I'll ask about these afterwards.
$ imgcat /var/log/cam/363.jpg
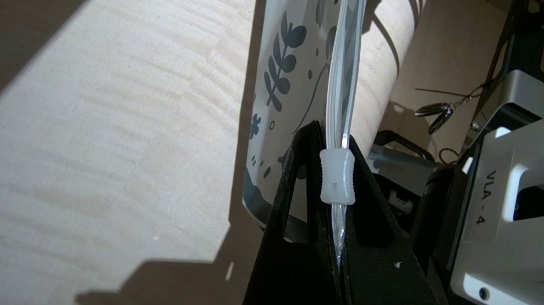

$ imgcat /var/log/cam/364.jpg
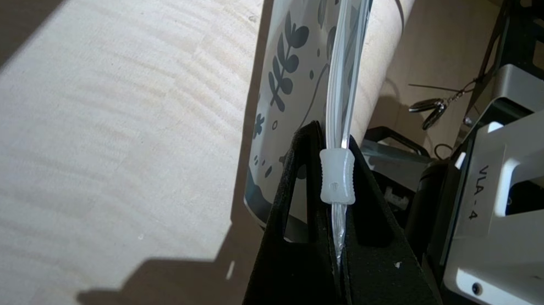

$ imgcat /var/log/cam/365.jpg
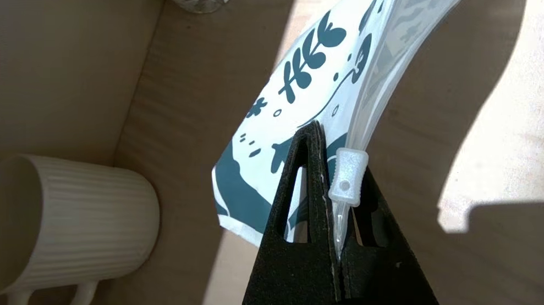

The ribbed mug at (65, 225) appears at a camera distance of 0.232 m.
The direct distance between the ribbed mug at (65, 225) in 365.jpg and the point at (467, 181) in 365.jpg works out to 0.245 m.
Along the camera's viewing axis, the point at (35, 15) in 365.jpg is 0.260 m out.
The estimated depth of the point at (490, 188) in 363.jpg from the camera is 0.349 m.
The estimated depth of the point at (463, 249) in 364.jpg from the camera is 0.337 m.
